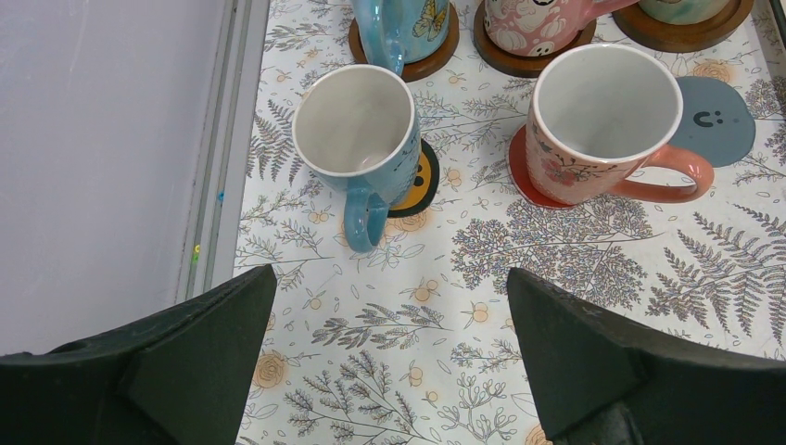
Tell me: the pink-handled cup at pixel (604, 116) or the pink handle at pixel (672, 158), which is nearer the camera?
the pink handle
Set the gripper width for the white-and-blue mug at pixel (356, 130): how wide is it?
6.9 centimetres
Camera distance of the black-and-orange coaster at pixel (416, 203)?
34.3 centimetres
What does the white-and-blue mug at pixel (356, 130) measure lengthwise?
10.3 centimetres
